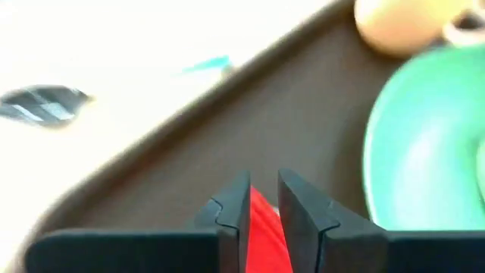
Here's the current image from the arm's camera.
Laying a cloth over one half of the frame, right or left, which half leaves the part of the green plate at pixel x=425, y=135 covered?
right

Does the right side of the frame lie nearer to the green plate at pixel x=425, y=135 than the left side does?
yes

